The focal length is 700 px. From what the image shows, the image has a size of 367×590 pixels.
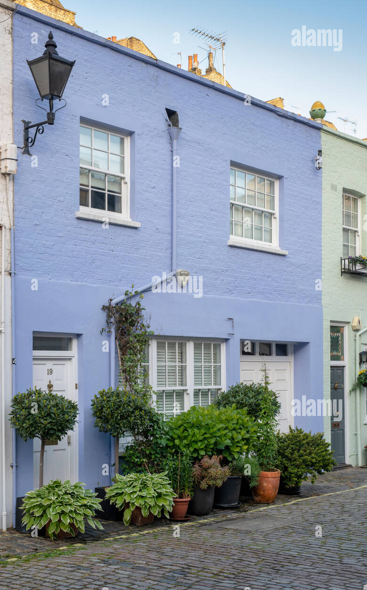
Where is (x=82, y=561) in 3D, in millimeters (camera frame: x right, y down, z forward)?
(-1068, 2802, 7353)

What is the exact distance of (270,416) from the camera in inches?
450

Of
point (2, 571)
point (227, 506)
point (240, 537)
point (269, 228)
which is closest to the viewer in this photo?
point (2, 571)

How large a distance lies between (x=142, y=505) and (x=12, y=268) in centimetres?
356

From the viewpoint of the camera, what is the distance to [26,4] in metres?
12.8

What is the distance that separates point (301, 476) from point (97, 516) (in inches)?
144

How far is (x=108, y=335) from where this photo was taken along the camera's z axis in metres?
10.4

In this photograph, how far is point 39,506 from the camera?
27.5 ft

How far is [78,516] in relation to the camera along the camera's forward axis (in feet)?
27.4

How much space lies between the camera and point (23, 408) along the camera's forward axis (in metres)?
8.65

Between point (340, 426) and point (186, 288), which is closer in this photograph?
point (186, 288)

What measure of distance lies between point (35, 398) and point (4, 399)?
553mm

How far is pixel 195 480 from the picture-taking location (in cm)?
1008

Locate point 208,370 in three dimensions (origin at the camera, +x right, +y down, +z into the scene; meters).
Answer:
(0.43, 1.31, 12.29)

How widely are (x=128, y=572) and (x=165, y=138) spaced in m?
7.09

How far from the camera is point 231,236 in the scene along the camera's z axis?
12.8 metres

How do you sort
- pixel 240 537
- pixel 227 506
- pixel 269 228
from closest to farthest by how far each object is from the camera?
pixel 240 537 < pixel 227 506 < pixel 269 228

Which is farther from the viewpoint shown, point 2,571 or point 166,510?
point 166,510

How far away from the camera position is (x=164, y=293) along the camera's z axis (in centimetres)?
1133

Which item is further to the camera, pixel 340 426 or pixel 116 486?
pixel 340 426

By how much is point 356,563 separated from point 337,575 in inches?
21.1

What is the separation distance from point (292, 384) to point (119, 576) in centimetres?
829

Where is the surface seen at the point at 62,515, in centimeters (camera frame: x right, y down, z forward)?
(-144, 262, 830)
